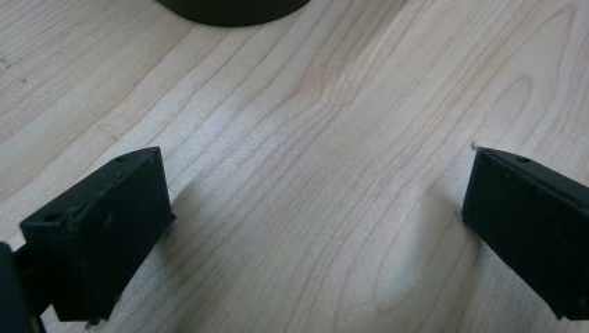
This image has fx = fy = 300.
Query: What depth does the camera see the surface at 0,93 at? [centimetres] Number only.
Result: 11.2
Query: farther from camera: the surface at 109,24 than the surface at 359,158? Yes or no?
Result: Yes
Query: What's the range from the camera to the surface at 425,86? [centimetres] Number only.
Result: 11.5
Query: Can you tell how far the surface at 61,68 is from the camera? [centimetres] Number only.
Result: 11.6
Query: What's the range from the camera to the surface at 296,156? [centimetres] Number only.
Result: 10.3
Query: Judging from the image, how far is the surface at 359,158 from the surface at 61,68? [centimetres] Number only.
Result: 11.9
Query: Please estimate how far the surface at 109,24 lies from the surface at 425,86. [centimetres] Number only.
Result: 13.1
